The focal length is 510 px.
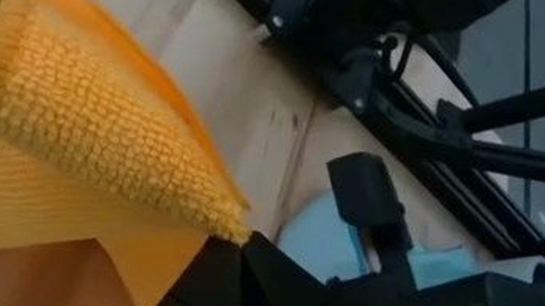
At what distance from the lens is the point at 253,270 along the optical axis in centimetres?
8.4

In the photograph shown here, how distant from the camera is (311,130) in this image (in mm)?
456

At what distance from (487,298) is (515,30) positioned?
3.992m

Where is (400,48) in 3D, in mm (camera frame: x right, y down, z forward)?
(128, -107, 554)

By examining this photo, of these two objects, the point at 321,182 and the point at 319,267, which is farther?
the point at 321,182

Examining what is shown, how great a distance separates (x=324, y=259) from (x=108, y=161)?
0.300 m

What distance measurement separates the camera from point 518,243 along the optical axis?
632 mm

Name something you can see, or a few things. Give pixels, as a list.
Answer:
- orange-yellow towel [193, 193]

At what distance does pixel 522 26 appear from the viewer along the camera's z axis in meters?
3.871

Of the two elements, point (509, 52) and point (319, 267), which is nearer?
point (319, 267)

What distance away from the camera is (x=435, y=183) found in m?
0.561

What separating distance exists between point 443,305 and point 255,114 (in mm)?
255

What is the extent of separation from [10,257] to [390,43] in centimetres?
36.2

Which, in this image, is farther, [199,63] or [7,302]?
[199,63]

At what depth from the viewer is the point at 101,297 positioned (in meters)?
0.275

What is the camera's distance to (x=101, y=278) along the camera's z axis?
27.8cm

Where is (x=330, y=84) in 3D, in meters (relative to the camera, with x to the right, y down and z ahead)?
(0.048, -0.059, 0.458)

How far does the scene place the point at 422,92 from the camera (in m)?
0.615
